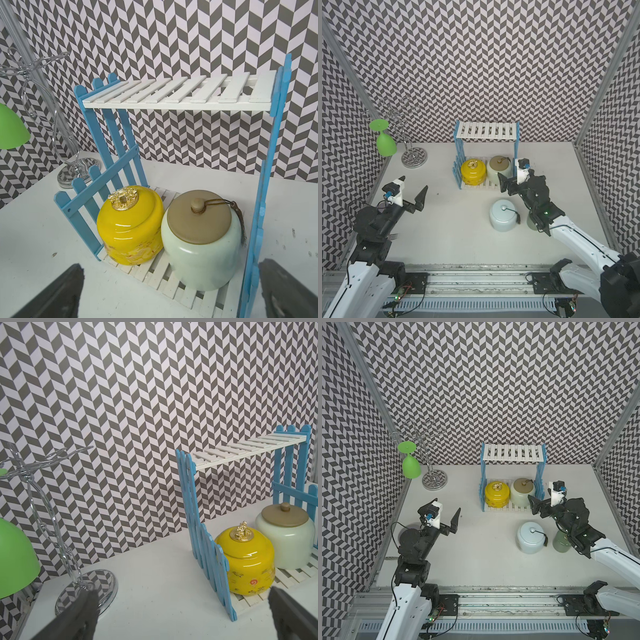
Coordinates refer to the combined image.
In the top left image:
Give me the depth of the cream canister at (201,247).
A. 14 cm
B. 24 cm
C. 41 cm
D. 9 cm
B. 24 cm
What left-right shift would put the TCP in line with the cream canister at (201,247)?
A. left 5 cm
B. right 5 cm
B. right 5 cm
